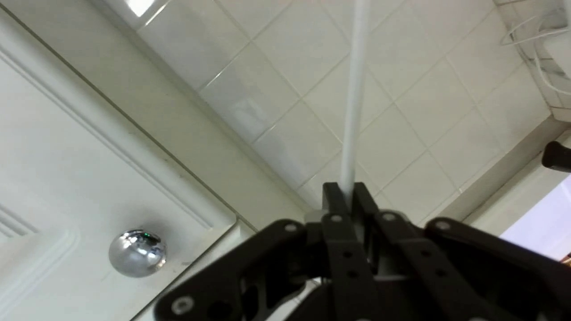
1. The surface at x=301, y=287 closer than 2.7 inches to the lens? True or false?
False
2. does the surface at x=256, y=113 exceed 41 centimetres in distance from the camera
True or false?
True
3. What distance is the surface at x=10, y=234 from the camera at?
Depth: 18.5 centimetres.
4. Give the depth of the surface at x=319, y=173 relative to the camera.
Roughly 56.2 centimetres.
